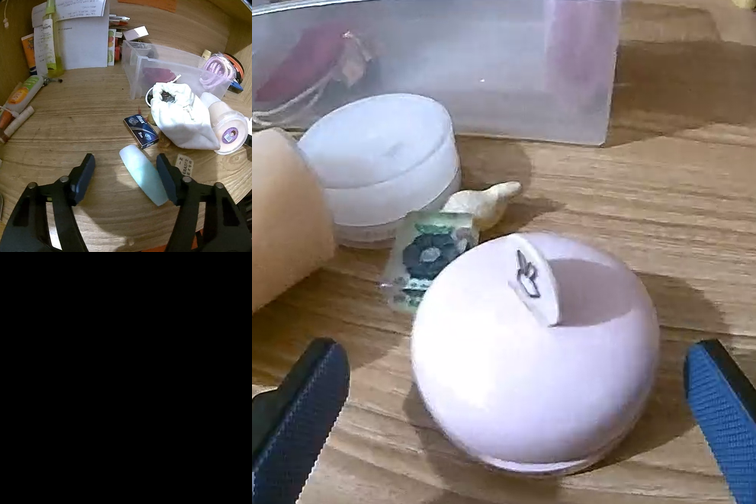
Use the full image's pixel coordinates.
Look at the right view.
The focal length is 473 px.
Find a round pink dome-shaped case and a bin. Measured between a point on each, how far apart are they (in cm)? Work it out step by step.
Round pink dome-shaped case: pixel (533, 364), depth ≈ 9.3 cm
Bin: pixel (407, 52), depth ≈ 18.6 cm
Difference in the image plane ≈ 11.1 cm
Depth difference = 18.6 - 9.3 = 9.3 cm
Total distance = √(difference in the image plane² + depth difference²) = √(11.1² + 9.3²) = 14.5 cm
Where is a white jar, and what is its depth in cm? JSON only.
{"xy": [384, 159], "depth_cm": 16.2}
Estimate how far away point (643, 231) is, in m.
0.169
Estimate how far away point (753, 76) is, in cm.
25.1
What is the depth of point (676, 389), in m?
0.124
